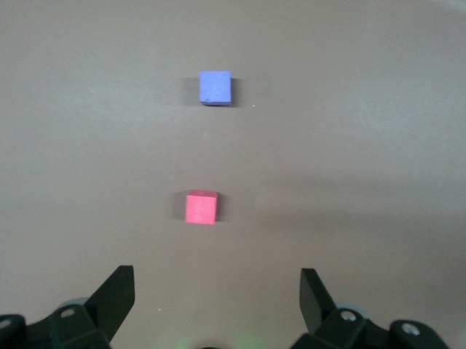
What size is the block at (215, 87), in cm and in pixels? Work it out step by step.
Actual span ~ 6.5 cm
Opposite edges: (215, 70), (215, 105)
Span in pixels = 105 - 70 = 35 px
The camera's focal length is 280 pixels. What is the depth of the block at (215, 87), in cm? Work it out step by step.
Distance from the camera = focal length * actual span / span in pixels = 280 * 6.5 / 35 = 52.0 cm
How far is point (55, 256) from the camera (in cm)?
65.9
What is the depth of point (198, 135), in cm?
62.4
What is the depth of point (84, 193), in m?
0.639
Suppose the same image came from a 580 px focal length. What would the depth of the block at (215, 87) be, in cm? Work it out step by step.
Distance from the camera = focal length * actual span / span in pixels = 580 * 6.5 / 35 = 107.7 cm
